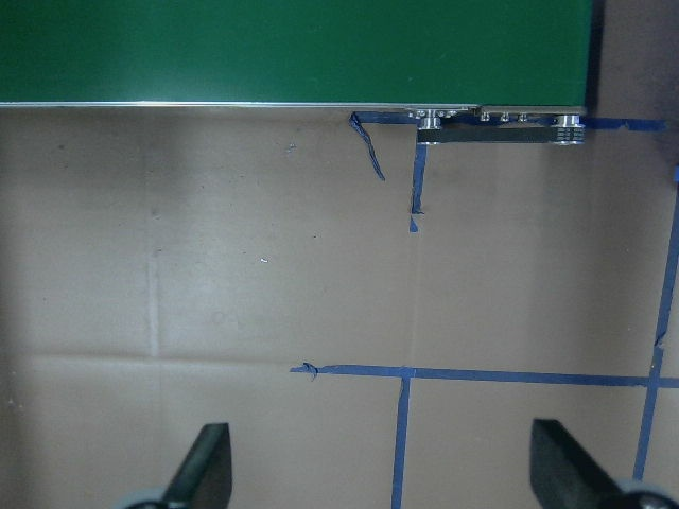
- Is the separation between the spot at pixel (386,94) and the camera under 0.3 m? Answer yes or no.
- no
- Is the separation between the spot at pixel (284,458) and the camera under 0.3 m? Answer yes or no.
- no
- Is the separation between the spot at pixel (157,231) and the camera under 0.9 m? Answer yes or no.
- yes
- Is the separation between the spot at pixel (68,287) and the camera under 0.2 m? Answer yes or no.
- no
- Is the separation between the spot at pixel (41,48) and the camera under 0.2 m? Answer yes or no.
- no
